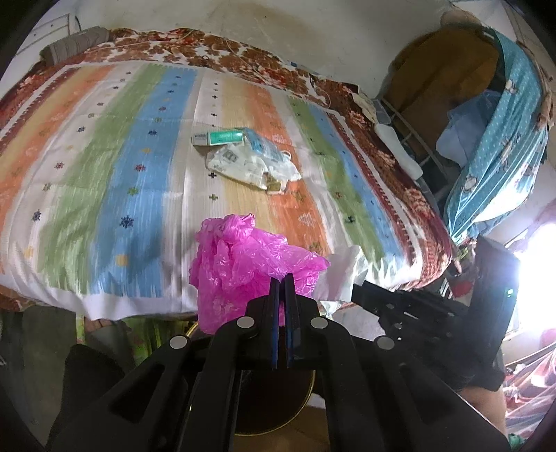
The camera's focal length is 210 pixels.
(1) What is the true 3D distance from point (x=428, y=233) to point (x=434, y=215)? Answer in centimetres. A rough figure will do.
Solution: 15 centimeters
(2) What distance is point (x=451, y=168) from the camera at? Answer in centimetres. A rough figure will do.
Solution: 86 centimeters
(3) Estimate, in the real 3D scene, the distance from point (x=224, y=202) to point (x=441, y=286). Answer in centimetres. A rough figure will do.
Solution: 180 centimeters
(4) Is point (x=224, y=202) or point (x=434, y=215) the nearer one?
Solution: point (x=224, y=202)
